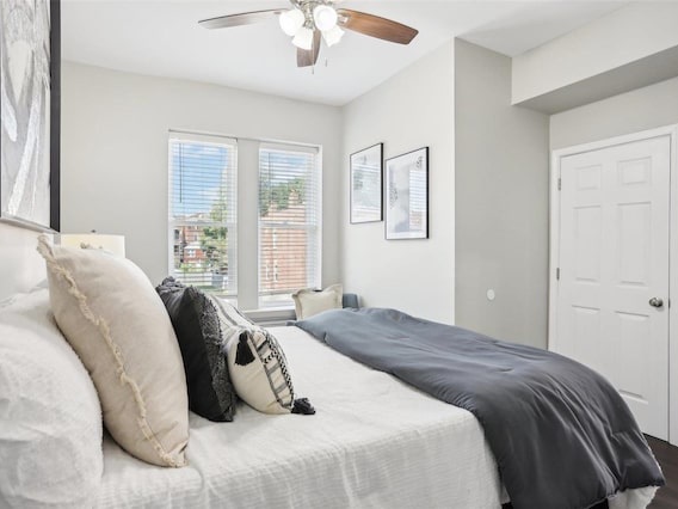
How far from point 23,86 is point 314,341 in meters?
1.71

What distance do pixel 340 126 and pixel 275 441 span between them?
383 centimetres

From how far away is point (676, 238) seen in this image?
277 centimetres

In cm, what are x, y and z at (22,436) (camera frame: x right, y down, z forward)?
(-50, 29, 62)

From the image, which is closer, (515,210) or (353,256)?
(515,210)

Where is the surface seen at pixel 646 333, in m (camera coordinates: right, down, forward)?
(2.12, 0.55, 2.91)

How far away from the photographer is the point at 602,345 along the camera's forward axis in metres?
3.17

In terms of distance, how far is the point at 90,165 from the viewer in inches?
129

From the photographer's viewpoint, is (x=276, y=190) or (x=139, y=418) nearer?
(x=139, y=418)

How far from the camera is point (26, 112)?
3.59ft

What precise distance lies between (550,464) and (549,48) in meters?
2.93

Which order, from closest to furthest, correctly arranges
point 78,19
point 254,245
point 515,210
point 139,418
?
1. point 139,418
2. point 78,19
3. point 515,210
4. point 254,245

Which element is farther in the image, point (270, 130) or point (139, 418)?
point (270, 130)

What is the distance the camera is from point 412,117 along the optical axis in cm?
347

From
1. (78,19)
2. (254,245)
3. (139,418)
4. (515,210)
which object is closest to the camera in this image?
(139,418)

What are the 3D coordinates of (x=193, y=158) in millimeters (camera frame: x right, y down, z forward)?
(-1353, -894, 3761)

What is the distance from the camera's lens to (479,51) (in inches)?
124

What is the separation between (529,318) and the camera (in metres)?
3.46

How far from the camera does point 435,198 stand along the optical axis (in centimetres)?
325

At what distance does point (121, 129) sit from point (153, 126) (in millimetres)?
260

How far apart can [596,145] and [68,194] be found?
163 inches

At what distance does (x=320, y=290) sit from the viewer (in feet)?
13.6

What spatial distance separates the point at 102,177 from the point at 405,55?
2.67 m
